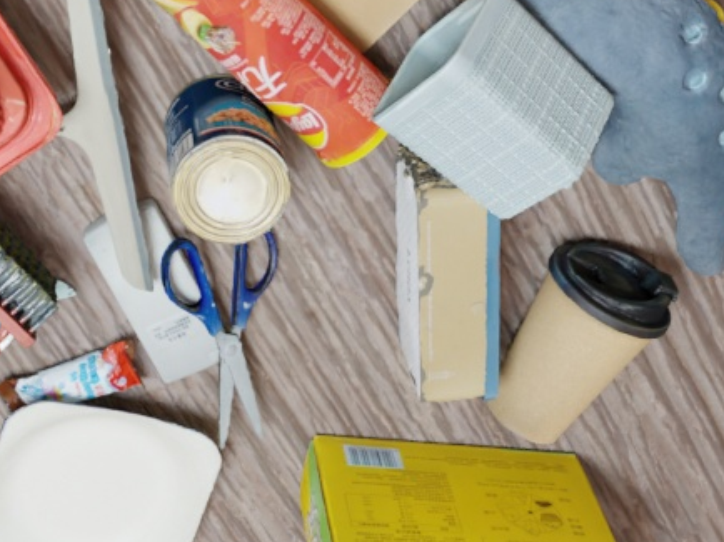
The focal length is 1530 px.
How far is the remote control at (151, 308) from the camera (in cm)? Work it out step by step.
Edges: (102, 217), (183, 379)
Real size parallel to the image plane ≈ 12.7 cm
Apparent size = √((183 - 102)² + (379 - 217)²) = 181 px
Distance from the camera = focal length × real size / apparent size = 1530 × 12.7 / 181 = 107.4 cm
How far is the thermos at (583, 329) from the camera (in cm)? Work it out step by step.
Edges: (624, 246), (537, 444)
Real size parallel to the image plane ≈ 15.2 cm
Apparent size = √((624 - 537)² + (444 - 246)²) = 216 px
Distance from the camera = focal length × real size / apparent size = 1530 × 15.2 / 216 = 107.7 cm
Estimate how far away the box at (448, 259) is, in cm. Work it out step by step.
Edges: (427, 165), (426, 401)
Real size parallel to the image plane ≈ 16.1 cm
Apparent size = √((427 - 426)² + (401 - 165)²) = 236 px
Distance from the camera = focal length × real size / apparent size = 1530 × 16.1 / 236 = 104.4 cm
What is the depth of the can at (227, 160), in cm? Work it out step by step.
Edges: (225, 76), (225, 244)
Real size parallel to the image plane ≈ 10.8 cm
Apparent size = 244 - 76 = 168 px
Distance from the camera = focal length × real size / apparent size = 1530 × 10.8 / 168 = 98.4 cm
